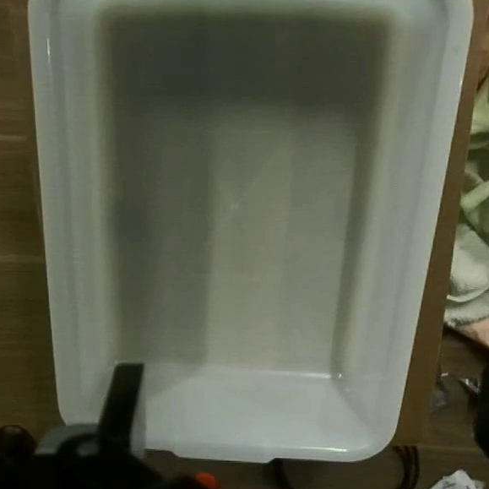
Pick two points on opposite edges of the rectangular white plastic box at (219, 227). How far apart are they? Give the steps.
Physical size ≈ 27.0 cm
Edge pixels: (44, 227), (434, 227)
Apparent size = 434 - 44 = 390 px
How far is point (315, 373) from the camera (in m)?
0.568
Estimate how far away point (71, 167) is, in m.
0.445
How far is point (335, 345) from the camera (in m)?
0.555
